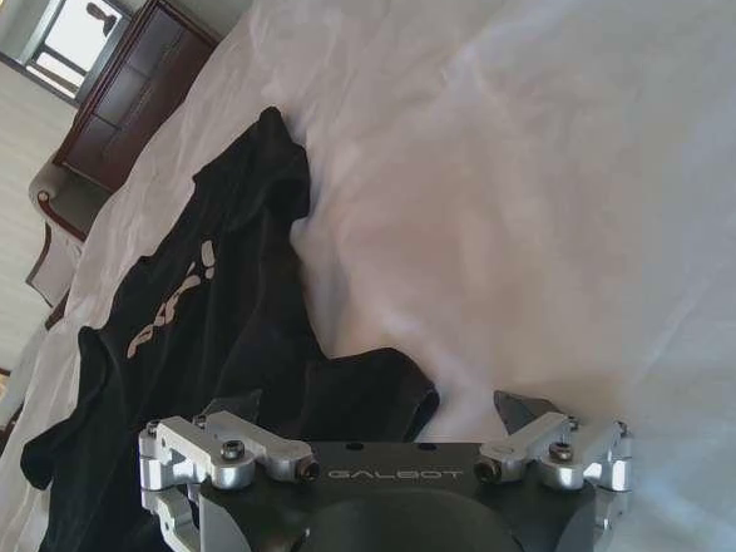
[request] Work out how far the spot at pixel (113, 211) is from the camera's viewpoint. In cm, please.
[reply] Approximately 145.7 centimetres.
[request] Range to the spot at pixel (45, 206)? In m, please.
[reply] Its depth is about 2.723 metres.
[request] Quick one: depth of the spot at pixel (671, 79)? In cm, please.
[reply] Close to 21.9 centimetres.
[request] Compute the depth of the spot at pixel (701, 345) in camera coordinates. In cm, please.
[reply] The camera is 16.5 centimetres from the spot at pixel (701, 345).
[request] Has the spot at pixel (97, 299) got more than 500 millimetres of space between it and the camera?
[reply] yes
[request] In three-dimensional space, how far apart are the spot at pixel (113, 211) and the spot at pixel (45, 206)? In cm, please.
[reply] Best guess: 166.2 centimetres.
